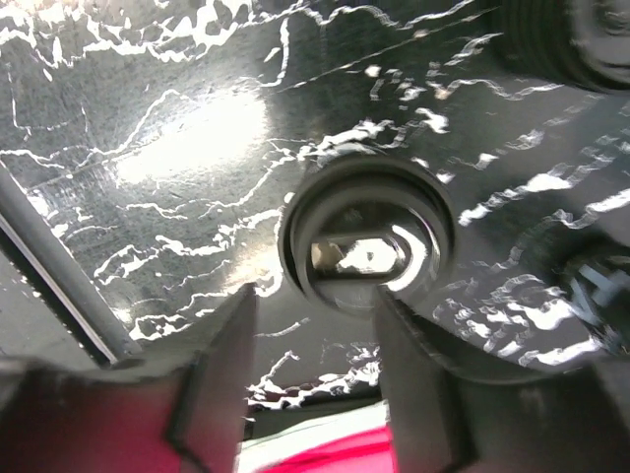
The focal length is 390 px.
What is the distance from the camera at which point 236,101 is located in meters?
0.252

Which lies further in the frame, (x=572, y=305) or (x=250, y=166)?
(x=572, y=305)

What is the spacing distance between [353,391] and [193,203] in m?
0.230

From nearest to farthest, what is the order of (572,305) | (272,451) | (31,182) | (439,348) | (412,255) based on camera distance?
1. (439,348)
2. (412,255)
3. (31,182)
4. (572,305)
5. (272,451)

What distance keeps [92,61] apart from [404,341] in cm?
25.7

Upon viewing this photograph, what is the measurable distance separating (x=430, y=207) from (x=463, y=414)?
0.398 ft

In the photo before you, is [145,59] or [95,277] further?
[95,277]

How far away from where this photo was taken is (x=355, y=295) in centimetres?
18.5

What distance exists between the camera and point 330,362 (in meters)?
0.352

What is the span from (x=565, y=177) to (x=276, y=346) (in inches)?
10.56

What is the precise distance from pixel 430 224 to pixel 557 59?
0.110 meters

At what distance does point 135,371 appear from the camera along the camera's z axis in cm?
6.6

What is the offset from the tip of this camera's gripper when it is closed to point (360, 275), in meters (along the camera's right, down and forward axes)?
(0.021, -0.003, 0.032)

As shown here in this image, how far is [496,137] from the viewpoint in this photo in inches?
10.60

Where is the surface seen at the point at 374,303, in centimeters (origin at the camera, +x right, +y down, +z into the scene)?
(2.0, 2.3, 14.1)

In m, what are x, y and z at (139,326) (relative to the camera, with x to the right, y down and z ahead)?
(-0.153, 0.073, 0.326)

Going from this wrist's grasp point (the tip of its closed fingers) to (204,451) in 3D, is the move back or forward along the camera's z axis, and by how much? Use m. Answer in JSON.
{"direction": "back", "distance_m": 0.071}

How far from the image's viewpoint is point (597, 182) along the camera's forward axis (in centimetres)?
28.7

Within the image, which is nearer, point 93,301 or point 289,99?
point 289,99

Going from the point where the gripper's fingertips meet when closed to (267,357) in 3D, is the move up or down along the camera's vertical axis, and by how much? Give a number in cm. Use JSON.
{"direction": "down", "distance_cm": 8.5}

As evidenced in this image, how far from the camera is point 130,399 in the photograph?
0.048m

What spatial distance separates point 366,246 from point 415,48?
0.148 m

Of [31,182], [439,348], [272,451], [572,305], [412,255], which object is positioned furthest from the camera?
[272,451]

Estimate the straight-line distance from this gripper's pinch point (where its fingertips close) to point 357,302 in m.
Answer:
0.044

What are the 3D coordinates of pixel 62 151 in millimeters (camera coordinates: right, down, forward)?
(-175, -61, 261)

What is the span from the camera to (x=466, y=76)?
25.1 cm

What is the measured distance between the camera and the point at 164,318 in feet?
1.063
